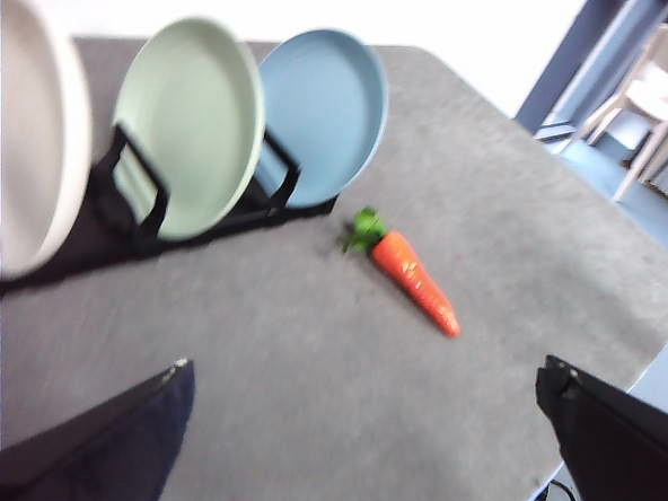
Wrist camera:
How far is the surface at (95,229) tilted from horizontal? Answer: about 7°
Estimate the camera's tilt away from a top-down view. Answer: about 48°
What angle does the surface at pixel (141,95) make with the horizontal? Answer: about 65°
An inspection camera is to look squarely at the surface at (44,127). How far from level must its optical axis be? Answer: about 20°
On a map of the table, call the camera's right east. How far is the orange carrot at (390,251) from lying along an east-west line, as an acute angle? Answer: about 42°
